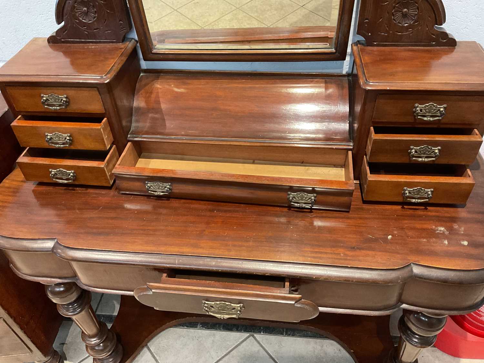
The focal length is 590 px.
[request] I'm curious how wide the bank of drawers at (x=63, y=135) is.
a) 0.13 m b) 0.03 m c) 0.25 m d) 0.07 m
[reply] c)
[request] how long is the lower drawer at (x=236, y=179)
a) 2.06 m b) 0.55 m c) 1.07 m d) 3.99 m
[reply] b)
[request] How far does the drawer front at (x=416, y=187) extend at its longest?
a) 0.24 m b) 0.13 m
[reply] a)
